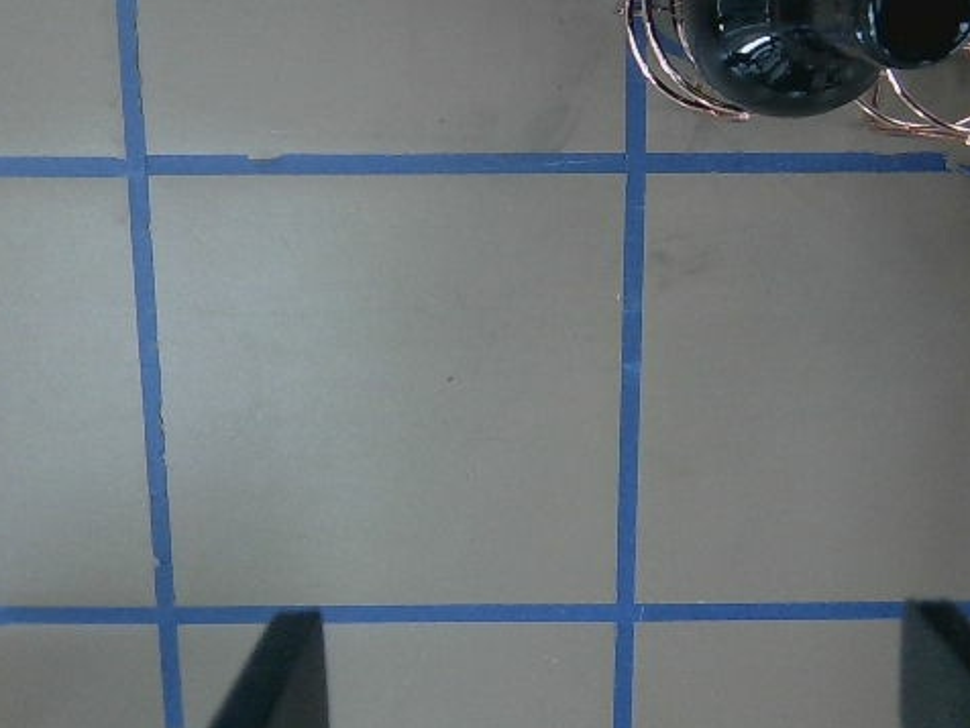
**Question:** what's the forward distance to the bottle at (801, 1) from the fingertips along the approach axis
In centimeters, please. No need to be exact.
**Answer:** around 11 centimeters

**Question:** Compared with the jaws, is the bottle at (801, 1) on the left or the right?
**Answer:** right

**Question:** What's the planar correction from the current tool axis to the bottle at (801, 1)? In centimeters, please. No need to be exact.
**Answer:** right 6 centimeters, up 12 centimeters

